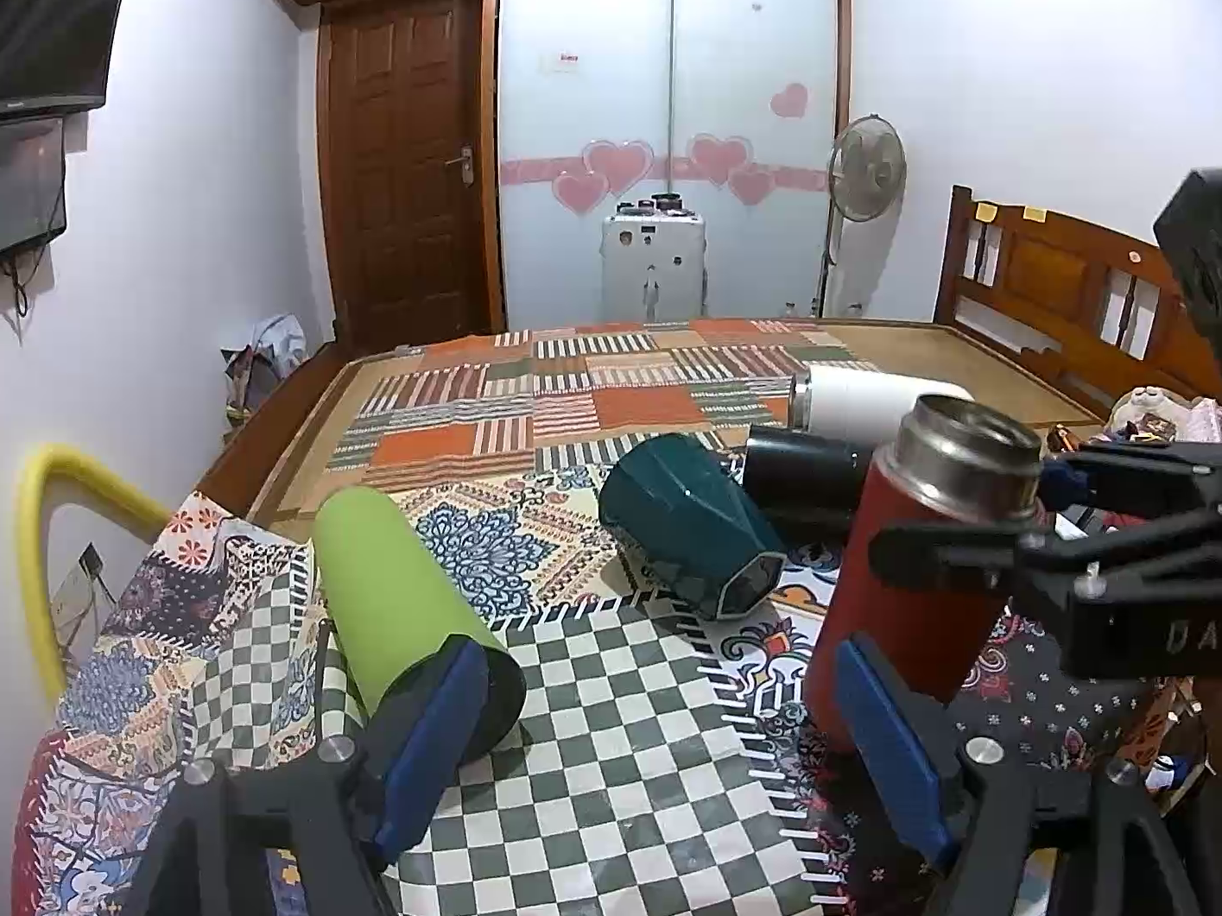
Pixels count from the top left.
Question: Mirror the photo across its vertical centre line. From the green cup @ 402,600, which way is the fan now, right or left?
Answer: left

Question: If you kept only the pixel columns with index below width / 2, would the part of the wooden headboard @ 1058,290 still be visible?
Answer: no

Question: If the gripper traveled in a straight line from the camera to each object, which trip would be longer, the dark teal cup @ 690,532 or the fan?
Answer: the fan

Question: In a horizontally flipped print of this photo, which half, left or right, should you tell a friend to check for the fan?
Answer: left

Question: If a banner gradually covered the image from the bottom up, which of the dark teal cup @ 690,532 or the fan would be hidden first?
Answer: the dark teal cup

